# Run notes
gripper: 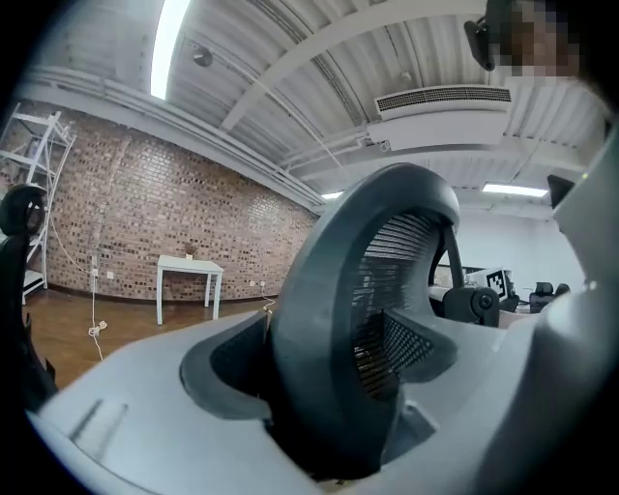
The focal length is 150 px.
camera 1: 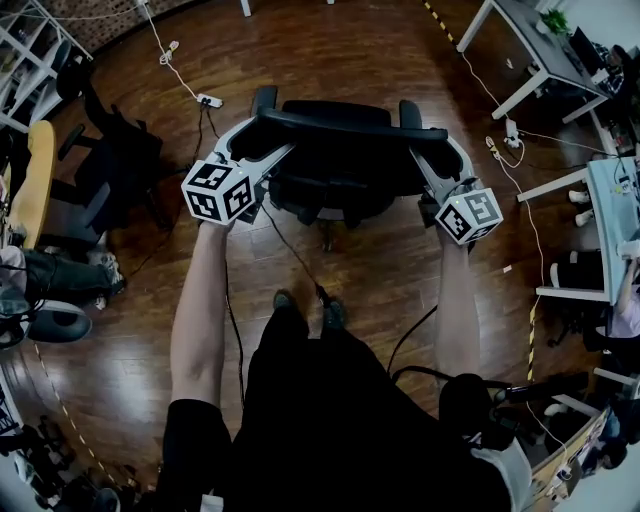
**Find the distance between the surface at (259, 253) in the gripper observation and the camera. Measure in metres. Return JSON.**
{"result_m": 3.08}

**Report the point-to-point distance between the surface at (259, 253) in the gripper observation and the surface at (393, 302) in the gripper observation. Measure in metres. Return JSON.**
{"result_m": 3.22}

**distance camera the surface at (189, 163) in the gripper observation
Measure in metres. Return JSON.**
{"result_m": 1.83}

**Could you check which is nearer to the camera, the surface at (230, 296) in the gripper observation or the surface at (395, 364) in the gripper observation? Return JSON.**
{"result": "surface at (395, 364) in the gripper observation"}

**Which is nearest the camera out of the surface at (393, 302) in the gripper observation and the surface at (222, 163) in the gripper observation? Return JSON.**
{"result": "surface at (393, 302) in the gripper observation"}

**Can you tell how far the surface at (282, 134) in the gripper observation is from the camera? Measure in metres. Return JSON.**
{"result_m": 2.28}

